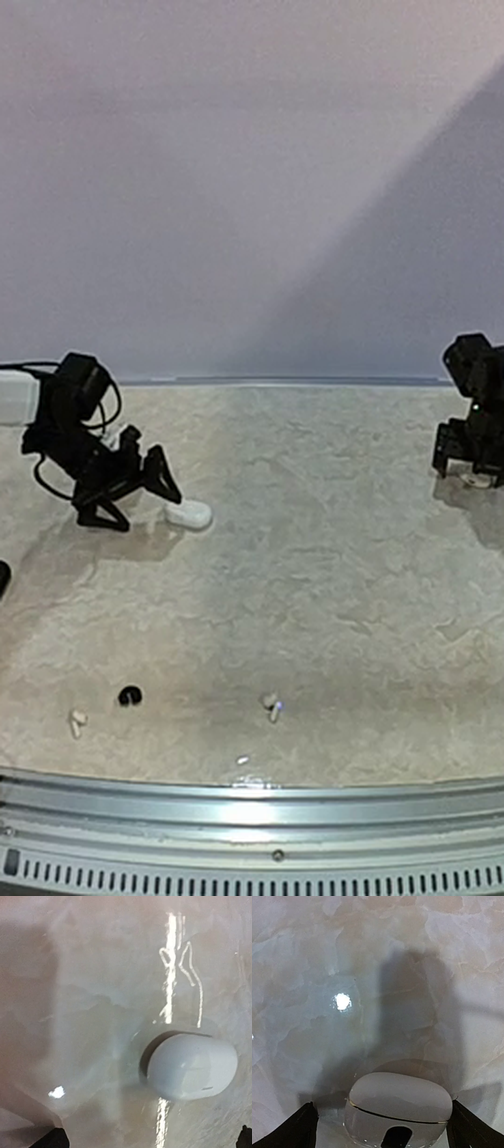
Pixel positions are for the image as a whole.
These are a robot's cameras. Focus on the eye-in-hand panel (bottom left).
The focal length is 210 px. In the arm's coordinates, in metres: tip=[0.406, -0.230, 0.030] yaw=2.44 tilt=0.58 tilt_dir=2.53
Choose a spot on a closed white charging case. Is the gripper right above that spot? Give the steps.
Closed white charging case: pixel (192, 1067)
Going straight down, the gripper lands at: (124, 1109)
Error right in the picture ≈ 0.030 m
Error up in the picture ≈ 0.031 m
Picture right, in the arm's axes = (cos(yaw), sin(yaw)) = (cos(2.44), sin(2.44)) = (-0.764, 0.645)
Picture up, in the arm's axes = (-sin(yaw), cos(yaw)) = (-0.645, -0.764)
Move = error right × picture right + error up × picture up = 0.030 × (-0.764, 0.645) + 0.031 × (-0.645, -0.764) = (-0.043, -0.004) m
Goal = tip + move = (0.406, -0.230) + (-0.043, -0.004) = (0.363, -0.234) m
Distance to move = √((-0.043)² + (-0.004)²) = 0.043 m
Lined up (within 0.02 m)? 0.043 ≥ 0.02, so no
